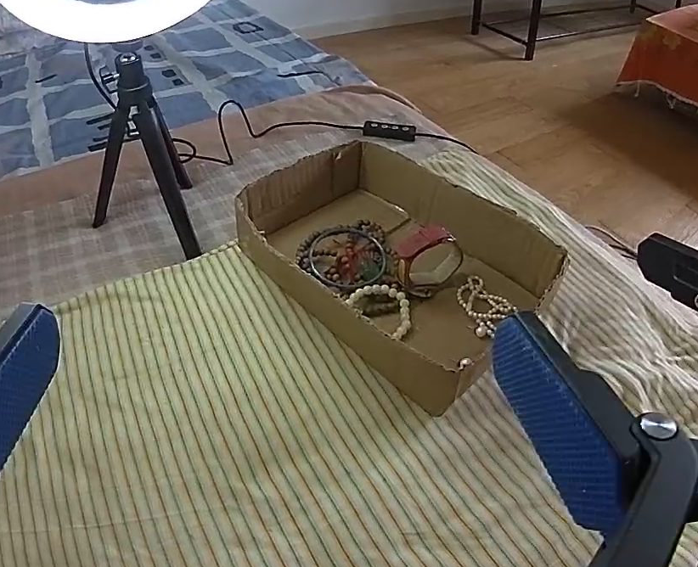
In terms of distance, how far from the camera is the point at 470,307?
43.6 centimetres

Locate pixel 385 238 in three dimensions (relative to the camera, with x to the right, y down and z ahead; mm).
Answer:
(35, -43, 506)

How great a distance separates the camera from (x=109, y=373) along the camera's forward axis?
0.382 meters

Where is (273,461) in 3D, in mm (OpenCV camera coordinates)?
(-47, 125, 347)

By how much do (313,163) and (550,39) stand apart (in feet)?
6.255

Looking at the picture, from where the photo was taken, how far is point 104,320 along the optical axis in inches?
16.45

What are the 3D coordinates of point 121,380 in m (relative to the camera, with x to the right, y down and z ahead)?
(-0.174, 0.083, 0.381)

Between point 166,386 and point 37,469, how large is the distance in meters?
0.121

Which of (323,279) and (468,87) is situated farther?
(468,87)

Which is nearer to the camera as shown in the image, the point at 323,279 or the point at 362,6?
the point at 323,279

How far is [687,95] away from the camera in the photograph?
1.359 metres

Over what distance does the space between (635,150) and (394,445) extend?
1.329 meters

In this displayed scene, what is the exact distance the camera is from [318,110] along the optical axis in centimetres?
71.4

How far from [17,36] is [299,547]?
45.93 inches

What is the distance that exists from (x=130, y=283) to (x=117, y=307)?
0.098 ft

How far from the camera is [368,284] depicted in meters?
0.452

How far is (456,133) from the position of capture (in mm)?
1346

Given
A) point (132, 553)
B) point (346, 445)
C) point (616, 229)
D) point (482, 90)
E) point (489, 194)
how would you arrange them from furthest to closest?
point (482, 90), point (616, 229), point (489, 194), point (346, 445), point (132, 553)

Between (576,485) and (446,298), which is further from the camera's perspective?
(446,298)

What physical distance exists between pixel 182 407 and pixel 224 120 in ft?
1.470

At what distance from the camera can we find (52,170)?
575mm

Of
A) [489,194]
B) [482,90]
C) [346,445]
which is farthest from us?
[482,90]

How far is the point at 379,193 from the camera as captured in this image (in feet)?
1.807
